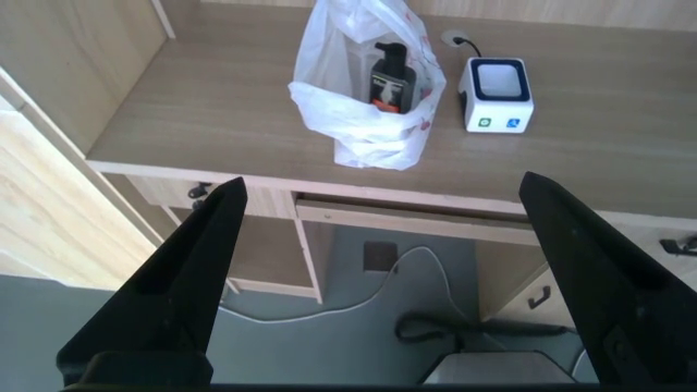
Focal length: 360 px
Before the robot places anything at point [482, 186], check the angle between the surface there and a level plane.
0 degrees
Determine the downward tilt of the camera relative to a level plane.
55 degrees
